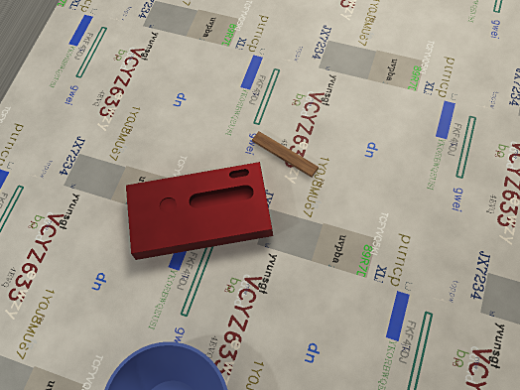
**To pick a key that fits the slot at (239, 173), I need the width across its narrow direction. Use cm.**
1.1

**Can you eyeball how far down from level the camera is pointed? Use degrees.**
67

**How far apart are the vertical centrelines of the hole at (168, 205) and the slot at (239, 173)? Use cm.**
10.6

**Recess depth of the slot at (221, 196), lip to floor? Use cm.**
1.2

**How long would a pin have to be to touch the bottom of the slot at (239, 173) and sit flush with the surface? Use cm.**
0.8

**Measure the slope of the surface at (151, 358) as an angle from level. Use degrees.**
54

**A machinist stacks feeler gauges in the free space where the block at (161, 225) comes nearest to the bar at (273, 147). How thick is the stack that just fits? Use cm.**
3.0

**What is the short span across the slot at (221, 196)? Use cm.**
2.2

